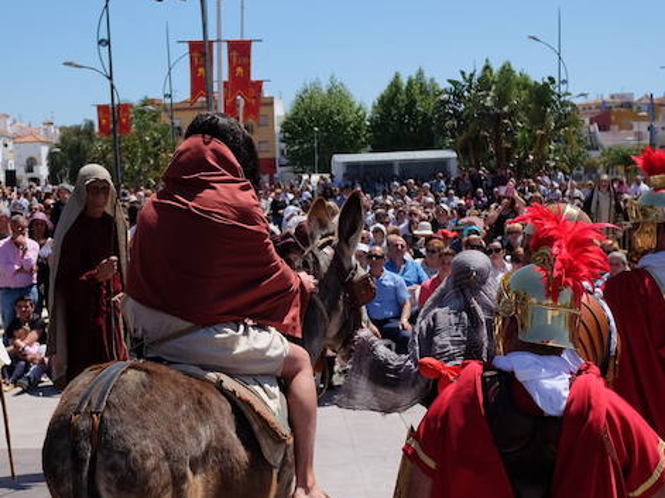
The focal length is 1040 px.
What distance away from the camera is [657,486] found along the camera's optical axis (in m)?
3.20

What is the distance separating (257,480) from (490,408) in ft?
5.20

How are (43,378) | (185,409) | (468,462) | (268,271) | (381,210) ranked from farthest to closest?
1. (381,210)
2. (43,378)
3. (268,271)
4. (185,409)
5. (468,462)

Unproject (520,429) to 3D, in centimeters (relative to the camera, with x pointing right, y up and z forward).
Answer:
(56, -54, 315)

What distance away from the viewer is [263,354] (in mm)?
4715

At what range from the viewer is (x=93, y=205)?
629cm

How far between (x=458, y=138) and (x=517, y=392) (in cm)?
6353

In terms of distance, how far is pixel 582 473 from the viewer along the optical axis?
3.07 meters

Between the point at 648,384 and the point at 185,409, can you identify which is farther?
the point at 648,384

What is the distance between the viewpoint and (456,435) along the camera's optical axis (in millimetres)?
3152

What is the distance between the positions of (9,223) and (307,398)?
11.1m

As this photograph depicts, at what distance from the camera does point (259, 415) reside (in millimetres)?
4418

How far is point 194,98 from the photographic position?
2955cm

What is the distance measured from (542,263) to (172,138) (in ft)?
161

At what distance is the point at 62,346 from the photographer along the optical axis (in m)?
6.35

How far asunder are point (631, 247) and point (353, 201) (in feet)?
4.81

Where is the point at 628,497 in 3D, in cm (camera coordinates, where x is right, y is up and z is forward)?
(89, -75, 322)

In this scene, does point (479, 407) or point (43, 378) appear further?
point (43, 378)

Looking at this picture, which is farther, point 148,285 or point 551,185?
point 551,185

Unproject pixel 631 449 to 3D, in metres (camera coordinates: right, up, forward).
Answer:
(0.88, -0.60, 3.16)

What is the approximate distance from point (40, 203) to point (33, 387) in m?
14.6

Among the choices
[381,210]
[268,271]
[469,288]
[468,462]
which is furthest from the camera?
[381,210]

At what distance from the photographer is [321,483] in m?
8.59
